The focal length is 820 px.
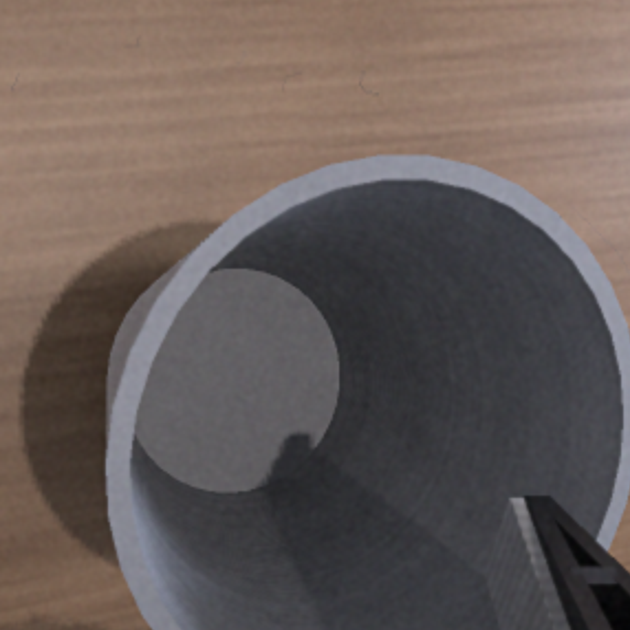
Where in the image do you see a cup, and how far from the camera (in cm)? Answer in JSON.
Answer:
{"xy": [360, 435], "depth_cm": 18.2}

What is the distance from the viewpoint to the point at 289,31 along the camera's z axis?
187mm

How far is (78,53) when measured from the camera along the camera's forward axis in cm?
17.0

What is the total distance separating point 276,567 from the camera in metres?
0.153

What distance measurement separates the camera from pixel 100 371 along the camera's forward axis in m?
0.175

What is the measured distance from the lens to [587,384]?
0.132 metres

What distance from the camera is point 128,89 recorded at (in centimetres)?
17.4

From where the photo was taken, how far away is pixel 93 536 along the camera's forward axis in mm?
176

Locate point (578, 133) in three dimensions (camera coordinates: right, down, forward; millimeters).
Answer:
(63, -43, 217)

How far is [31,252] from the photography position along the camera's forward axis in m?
0.168
